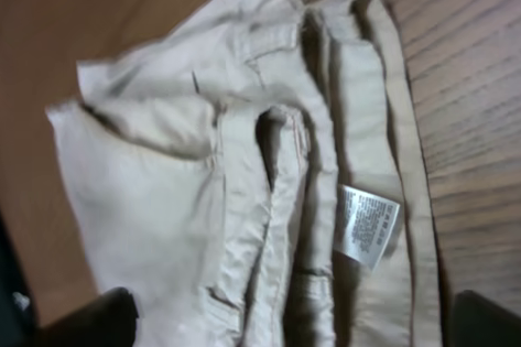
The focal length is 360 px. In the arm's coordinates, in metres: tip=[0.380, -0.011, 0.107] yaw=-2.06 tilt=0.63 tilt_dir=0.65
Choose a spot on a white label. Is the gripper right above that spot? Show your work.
White label: at (368, 210)
Going straight down, the gripper lands at: (416, 209)
Gap right in the image ≈ -0.023 m
Gap up in the image ≈ -0.002 m
Image right, in the arm's axes = (cos(yaw), sin(yaw)) = (cos(-2.06), sin(-2.06)) = (-0.470, -0.883)
Image up, in the arm's axes = (-sin(yaw), cos(yaw)) = (0.883, -0.470)
Move = gap right · image right + gap up · image up = -0.023 · (-0.470, -0.883) + (-0.002) · (0.883, -0.470) = (0.009, 0.021) m
Target = tip + move = (0.380, -0.011) + (0.009, 0.021) = (0.389, 0.010) m
Distance to move = √(0.009² + 0.021²) = 0.023 m
Lined up (within 0.02 m)? 0.023 ≥ 0.02, so no
